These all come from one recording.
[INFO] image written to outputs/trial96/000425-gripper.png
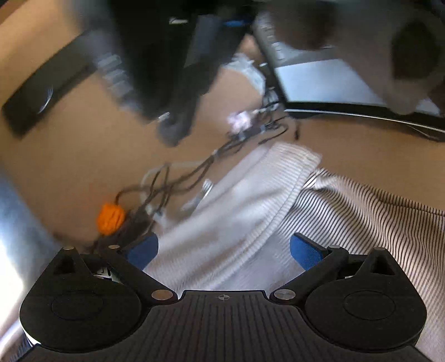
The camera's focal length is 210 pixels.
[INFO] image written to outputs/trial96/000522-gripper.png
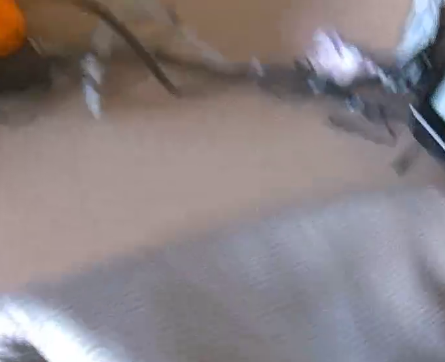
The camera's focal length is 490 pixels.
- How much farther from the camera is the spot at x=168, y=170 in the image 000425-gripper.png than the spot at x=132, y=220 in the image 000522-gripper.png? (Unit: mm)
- 80 millimeters
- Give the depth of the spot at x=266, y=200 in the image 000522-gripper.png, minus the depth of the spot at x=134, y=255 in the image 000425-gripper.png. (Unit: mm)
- 254 millimeters
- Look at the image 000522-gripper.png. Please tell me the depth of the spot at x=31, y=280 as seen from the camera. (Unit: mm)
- 253 millimeters
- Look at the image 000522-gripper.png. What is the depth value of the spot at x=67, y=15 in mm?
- 389 millimeters
